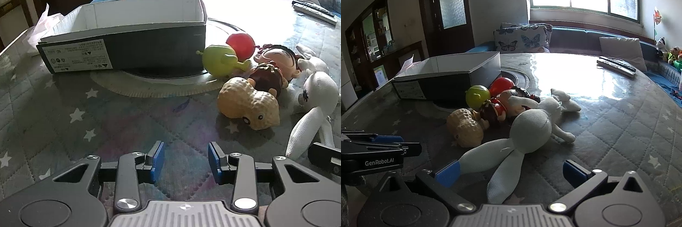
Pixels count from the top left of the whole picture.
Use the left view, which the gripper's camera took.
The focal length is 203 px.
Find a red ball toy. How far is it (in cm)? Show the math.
Position in the image: (241, 45)
Edges: (233, 32), (250, 57)
Size in pixels = sqrt((250 - 233)**2 + (57 - 32)**2) = 30 px
Real size ~ 4.6 cm
Distance from the camera = focal length * real size / size in pixels = 203 * 4.6 / 30 = 31.1 cm
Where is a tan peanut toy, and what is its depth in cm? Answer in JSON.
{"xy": [249, 103], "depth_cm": 20.0}
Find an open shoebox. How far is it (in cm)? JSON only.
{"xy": [131, 34], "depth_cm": 24.5}
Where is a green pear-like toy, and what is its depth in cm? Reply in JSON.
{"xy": [219, 61], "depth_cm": 26.3}
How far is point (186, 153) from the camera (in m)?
0.194
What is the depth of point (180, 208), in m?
0.062
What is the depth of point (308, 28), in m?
0.421
